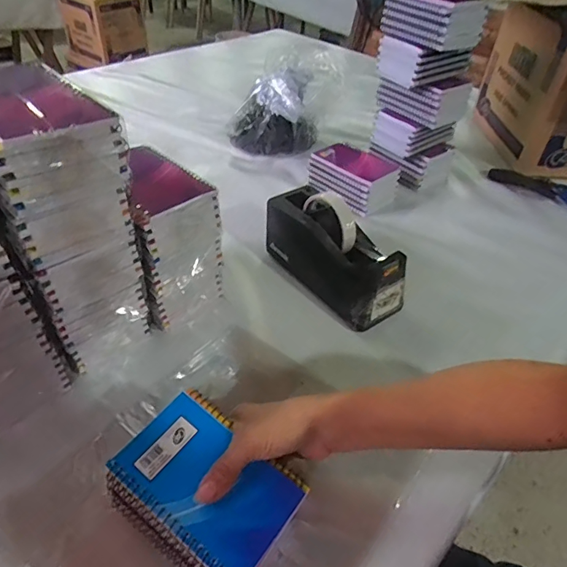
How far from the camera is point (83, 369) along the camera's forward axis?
489 millimetres

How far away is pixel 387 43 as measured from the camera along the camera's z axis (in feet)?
2.277

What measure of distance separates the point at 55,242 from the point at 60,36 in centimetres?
234.5

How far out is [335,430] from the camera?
36.1 cm

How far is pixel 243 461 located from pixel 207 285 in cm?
25.5

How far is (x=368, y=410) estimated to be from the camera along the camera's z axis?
355 millimetres

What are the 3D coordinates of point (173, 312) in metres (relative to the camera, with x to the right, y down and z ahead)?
(-0.129, 0.033, 0.529)

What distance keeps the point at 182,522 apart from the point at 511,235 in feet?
2.060

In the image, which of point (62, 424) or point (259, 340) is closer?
point (62, 424)

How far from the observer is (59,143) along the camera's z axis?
0.996 ft

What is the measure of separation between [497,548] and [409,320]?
2.795ft

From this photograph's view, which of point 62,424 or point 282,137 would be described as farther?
point 282,137

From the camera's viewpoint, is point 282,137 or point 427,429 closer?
point 427,429

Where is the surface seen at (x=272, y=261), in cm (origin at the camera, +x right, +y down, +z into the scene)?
(-1.6, -3.1, 64.1)

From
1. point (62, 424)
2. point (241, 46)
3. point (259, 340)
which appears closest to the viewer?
point (62, 424)

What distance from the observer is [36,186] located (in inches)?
12.30

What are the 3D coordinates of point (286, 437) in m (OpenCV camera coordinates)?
(0.003, 0.121, 0.353)

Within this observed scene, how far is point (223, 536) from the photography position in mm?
321

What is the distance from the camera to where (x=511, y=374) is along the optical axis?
1.170 feet

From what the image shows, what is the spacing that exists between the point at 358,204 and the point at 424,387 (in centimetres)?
43.0

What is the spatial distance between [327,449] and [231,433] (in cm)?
8.0

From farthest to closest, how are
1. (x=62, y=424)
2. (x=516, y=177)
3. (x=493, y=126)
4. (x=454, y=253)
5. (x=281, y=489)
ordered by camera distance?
(x=493, y=126)
(x=516, y=177)
(x=454, y=253)
(x=62, y=424)
(x=281, y=489)

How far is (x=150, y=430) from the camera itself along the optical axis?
14.38 inches
